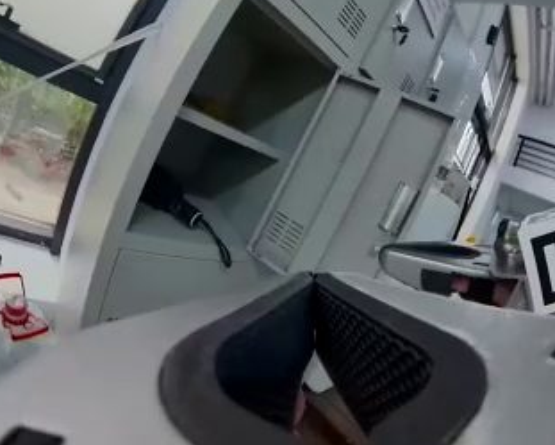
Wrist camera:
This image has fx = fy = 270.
Operator: I want to know how far the spot at (384, 38) is from the camera.
Robot: 46.2 centimetres.
Operator: Give me the direct distance from the spot at (364, 159) to the umbrella near (172, 208).
Robot: 37.2 centimetres.
Operator: Tell me the distance between the camera and the umbrella near (172, 208).
Robot: 51.5 centimetres.
Operator: The spot at (240, 206) nearer to the lens than the spot at (159, 299)?
Robot: Nope.
Operator: How far is the spot at (364, 159) from where the picture was taken?
Robot: 45.1 centimetres.
Operator: Who's farther from the camera here, the spot at (363, 283) or the spot at (395, 199)?
Robot: The spot at (395, 199).
Operator: how far away is the spot at (159, 299) from the spot at (240, 206)
Robot: 26.7 centimetres.
Operator: Quick one: depth of the spot at (268, 195)?
Robot: 58.0 centimetres.
